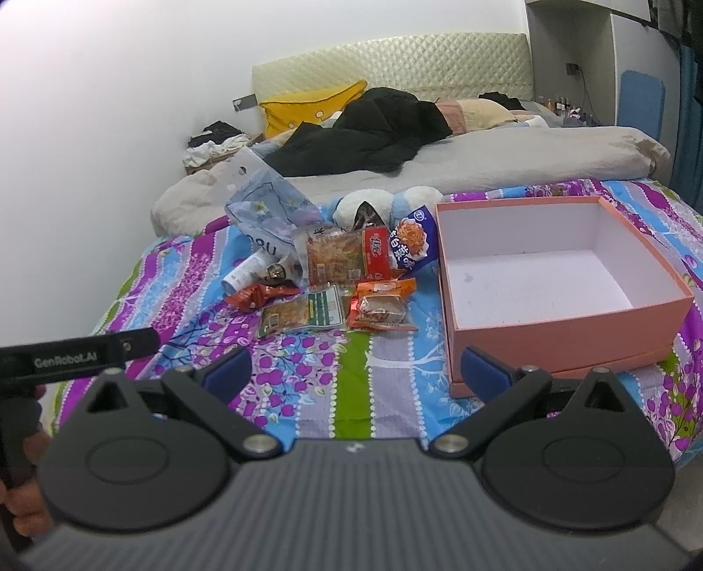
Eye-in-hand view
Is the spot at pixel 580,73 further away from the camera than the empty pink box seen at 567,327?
yes
